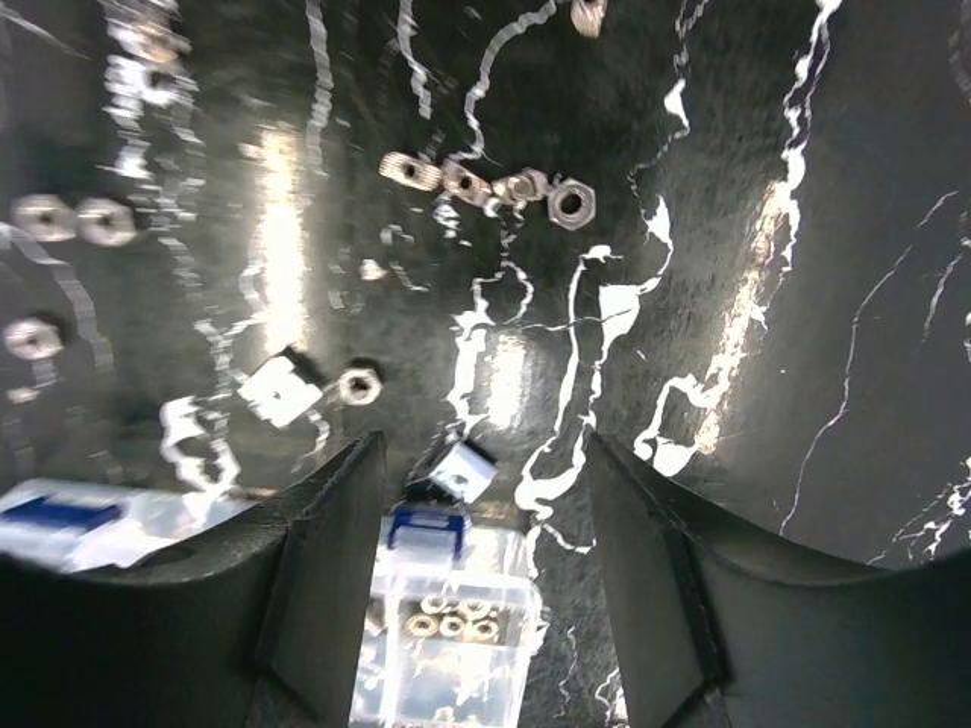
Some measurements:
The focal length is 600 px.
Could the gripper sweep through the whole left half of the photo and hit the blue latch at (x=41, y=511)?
yes

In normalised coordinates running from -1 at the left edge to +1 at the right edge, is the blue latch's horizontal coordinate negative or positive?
negative

